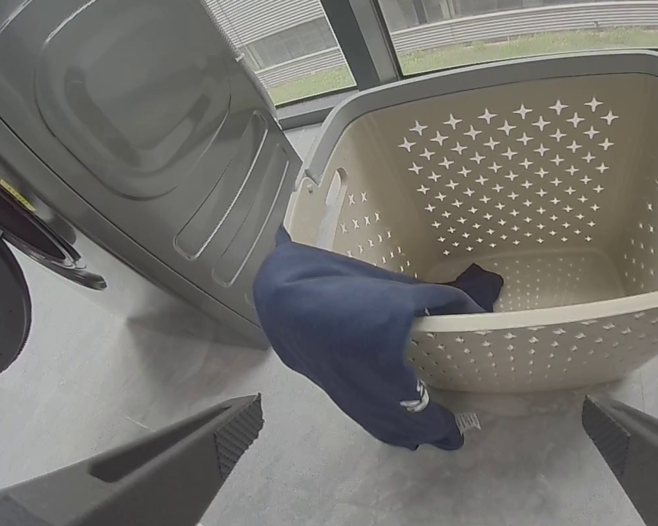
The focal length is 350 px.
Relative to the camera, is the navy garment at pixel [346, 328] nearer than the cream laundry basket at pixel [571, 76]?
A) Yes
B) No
A
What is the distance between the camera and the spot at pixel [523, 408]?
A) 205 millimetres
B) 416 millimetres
B
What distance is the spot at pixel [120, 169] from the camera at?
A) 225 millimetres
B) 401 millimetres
B
